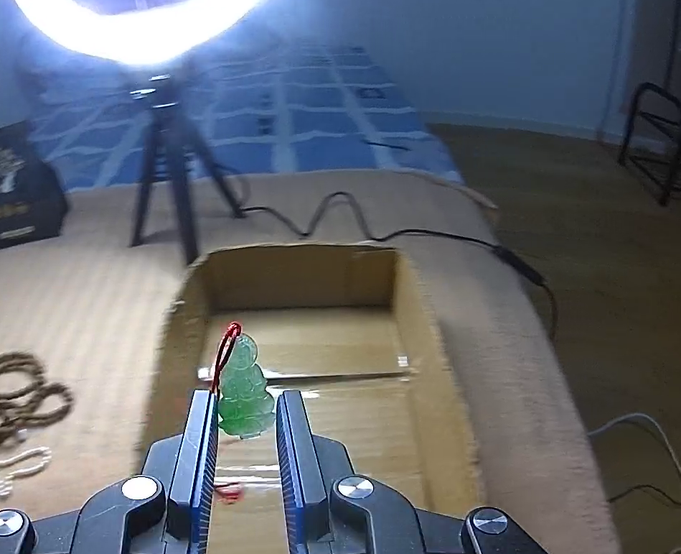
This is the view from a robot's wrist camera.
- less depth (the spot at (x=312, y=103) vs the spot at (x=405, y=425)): The spot at (x=405, y=425).
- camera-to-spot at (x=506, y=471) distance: 27 centimetres.
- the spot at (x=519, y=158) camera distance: 147 centimetres.
